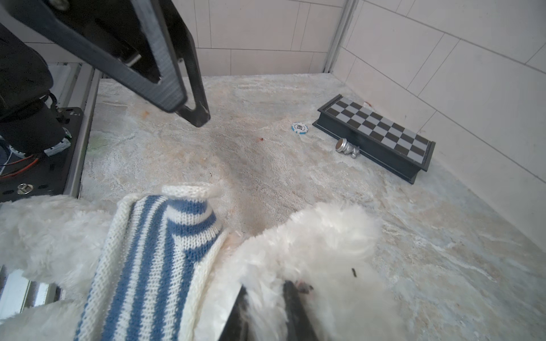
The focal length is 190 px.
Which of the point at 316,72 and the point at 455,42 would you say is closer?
the point at 455,42

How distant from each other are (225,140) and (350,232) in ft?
1.075

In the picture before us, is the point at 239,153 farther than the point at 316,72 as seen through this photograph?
No

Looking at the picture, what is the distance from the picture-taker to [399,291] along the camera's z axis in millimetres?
261

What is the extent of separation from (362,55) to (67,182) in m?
0.796

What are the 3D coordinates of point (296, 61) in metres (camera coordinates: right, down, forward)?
(0.122, -0.415, 0.697)

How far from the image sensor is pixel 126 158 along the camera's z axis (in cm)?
33.1

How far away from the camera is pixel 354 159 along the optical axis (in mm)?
418

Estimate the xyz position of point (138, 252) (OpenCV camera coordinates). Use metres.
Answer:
(-0.075, 0.039, 0.115)

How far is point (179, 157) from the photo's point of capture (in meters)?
0.350

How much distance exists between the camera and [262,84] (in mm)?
574

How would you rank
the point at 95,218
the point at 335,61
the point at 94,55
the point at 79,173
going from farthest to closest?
the point at 335,61
the point at 79,173
the point at 95,218
the point at 94,55

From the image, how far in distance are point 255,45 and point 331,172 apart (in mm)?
482

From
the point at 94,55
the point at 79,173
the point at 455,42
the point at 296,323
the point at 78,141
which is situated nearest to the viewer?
the point at 296,323

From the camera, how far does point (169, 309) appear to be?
103 millimetres

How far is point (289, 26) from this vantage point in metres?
0.611

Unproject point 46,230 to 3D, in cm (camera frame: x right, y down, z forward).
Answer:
(-15.2, 3.1, 13.5)

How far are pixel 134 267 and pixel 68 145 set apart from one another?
33.0 centimetres

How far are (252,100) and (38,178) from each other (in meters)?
0.421

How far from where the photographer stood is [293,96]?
0.552 metres

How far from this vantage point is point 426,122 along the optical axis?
0.495 meters

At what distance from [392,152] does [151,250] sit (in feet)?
1.453

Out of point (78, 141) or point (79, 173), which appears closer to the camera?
point (79, 173)
